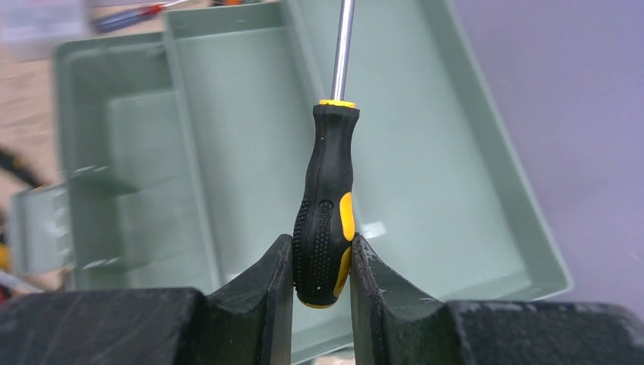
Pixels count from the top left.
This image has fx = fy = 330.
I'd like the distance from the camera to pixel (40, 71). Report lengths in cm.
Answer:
47.1 cm
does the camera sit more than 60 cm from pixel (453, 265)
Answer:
no
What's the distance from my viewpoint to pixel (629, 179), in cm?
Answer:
34.5 cm
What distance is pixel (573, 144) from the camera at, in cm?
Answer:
39.2 cm
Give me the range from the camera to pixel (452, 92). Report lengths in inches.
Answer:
14.0 in
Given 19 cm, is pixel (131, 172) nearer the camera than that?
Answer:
no
